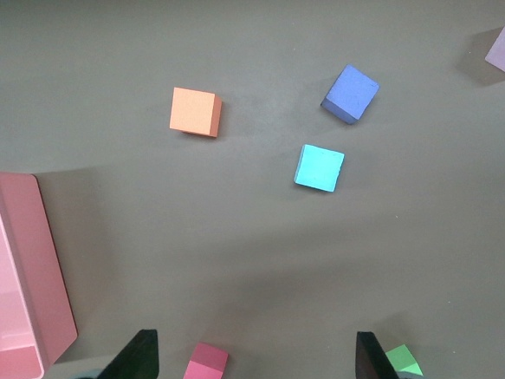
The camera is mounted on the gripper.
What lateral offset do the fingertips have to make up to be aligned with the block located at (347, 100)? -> 10.8 centimetres to the right.
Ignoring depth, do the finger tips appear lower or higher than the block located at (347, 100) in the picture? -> Lower.
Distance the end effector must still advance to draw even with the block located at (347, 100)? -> 33.9 centimetres.
